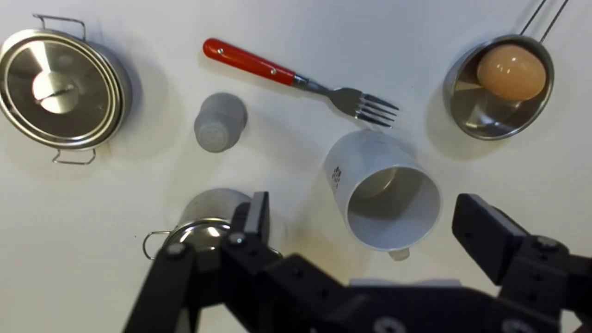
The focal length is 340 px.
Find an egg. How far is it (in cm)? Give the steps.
Pixel: (511, 73)
Endpoints: (483, 56), (542, 90)
Size in the image = sqrt((542 - 483)**2 + (90 - 56)**2) = 68 px
Real size ~ 5.9 cm
Distance = focal length * real size / size in the image = 340 * 5.9 / 68 = 29.5 cm
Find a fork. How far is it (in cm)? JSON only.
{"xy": [299, 82], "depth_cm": 32.0}
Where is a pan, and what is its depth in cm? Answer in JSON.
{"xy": [486, 120], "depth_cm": 33.5}
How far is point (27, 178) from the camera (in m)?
0.35
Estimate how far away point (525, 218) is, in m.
0.40
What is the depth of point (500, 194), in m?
0.39
